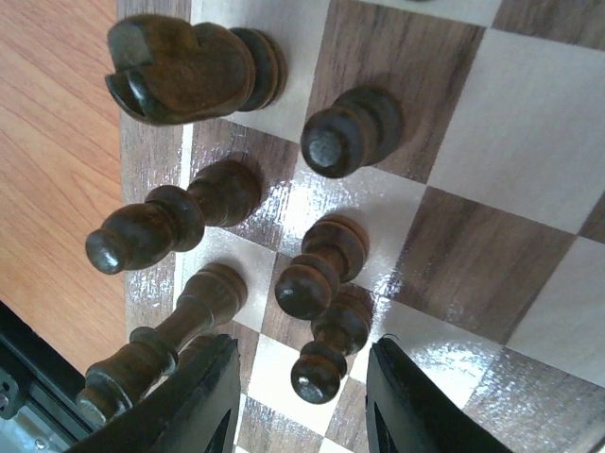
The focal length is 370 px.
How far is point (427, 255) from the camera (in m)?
0.08
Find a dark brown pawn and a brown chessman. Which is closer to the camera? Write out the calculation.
Dark brown pawn: pixel (335, 245), depth ≈ 8.1 cm
Brown chessman: pixel (181, 73), depth ≈ 5.6 cm
Depths: 5.6 < 8.1
Answer: brown chessman
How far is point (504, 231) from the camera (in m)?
0.08
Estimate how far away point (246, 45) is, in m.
0.07
